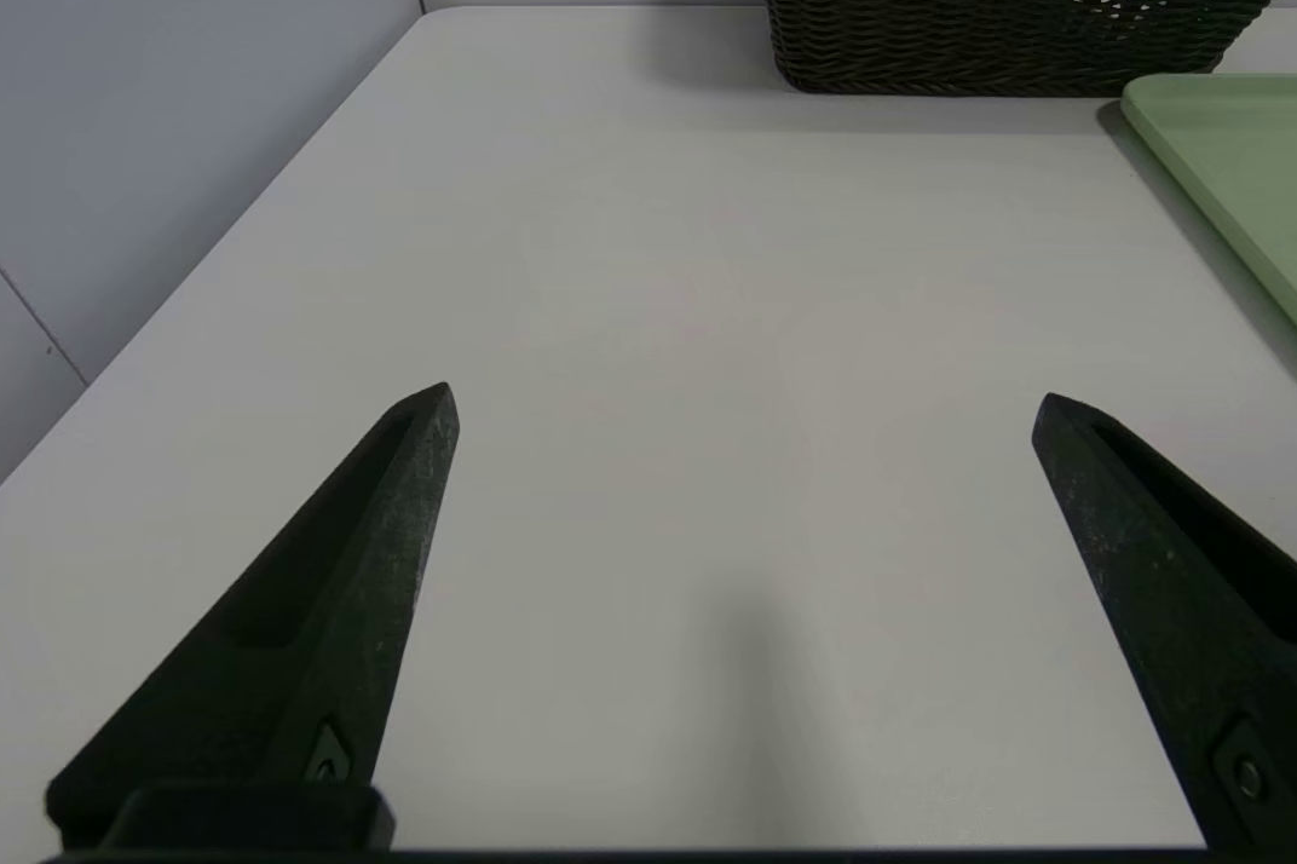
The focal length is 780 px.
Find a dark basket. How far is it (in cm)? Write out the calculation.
Pixel: (864, 42)
Opposite edges: (773, 44), (1229, 44)
Apparent size = 1229 - 773 = 456 px
True size ≈ 23.4 cm
Distance = focal length · true size / apparent size = 780 · 23.4 / 456 = 40.0 cm
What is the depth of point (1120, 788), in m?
0.166
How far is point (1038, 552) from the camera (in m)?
0.211
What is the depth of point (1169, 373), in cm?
26.2
